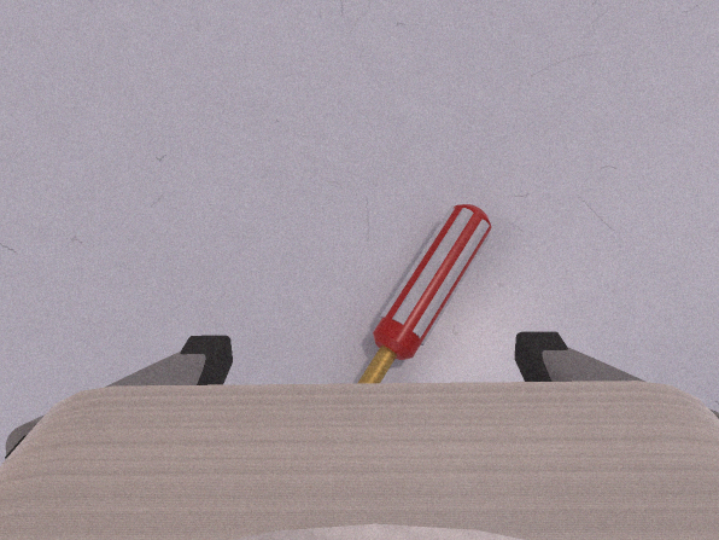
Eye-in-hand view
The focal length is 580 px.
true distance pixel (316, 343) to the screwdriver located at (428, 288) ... 53 mm
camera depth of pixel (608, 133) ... 291 mm
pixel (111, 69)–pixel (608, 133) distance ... 244 mm
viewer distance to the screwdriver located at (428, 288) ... 238 mm
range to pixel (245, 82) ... 281 mm
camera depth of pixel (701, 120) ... 299 mm
